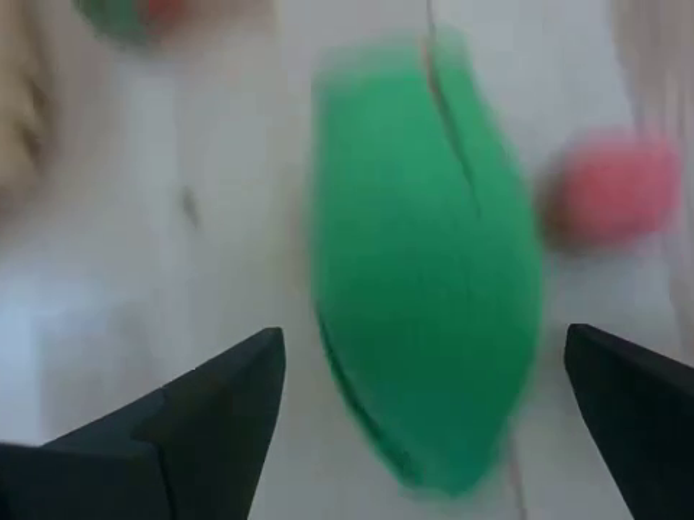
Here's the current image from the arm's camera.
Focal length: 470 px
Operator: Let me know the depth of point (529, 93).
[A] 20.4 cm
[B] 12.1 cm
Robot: B
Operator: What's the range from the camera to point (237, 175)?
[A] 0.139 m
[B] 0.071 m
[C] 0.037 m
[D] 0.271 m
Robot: A
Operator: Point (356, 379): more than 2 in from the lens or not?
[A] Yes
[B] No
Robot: A
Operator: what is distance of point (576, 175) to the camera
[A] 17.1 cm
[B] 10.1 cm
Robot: B
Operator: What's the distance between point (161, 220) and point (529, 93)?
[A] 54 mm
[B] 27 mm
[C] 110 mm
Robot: C
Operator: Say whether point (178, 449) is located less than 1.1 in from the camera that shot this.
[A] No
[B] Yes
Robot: A
